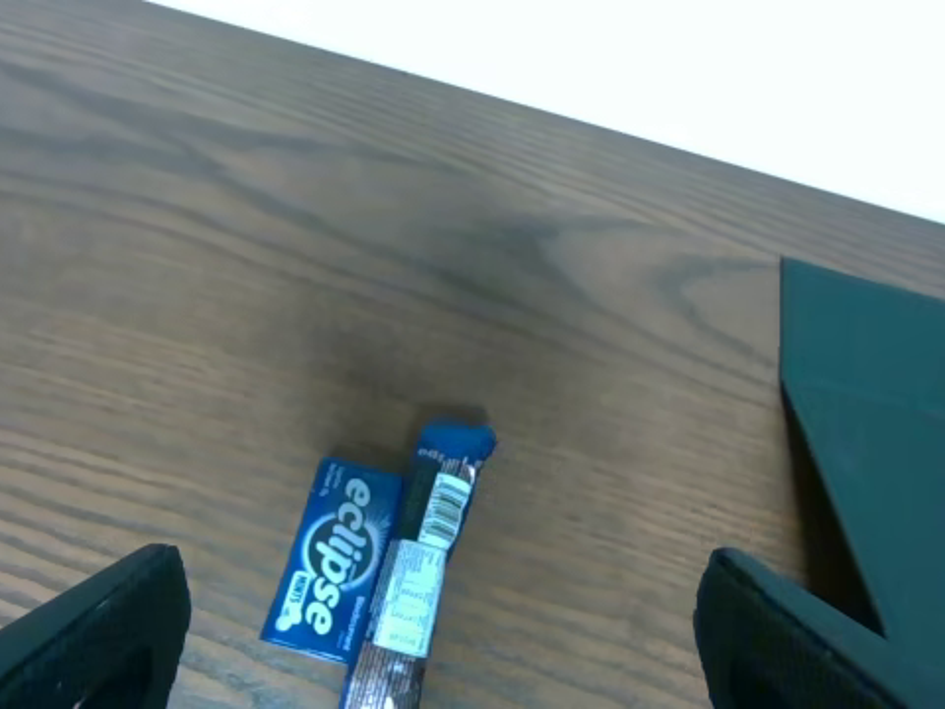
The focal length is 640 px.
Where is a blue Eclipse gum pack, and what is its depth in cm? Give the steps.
Location: (317, 617)
Endpoints: (307, 652), (366, 468)
Size in pixels = √((366 − 307)² + (652 − 468)²) = 193 px
Real size ≈ 7.5 cm
Depth = focal length × real size ÷ size in pixels = 640 × 7.5 ÷ 193 = 24.9 cm
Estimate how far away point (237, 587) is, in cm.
27.1
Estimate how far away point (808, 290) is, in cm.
36.9
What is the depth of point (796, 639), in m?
0.070
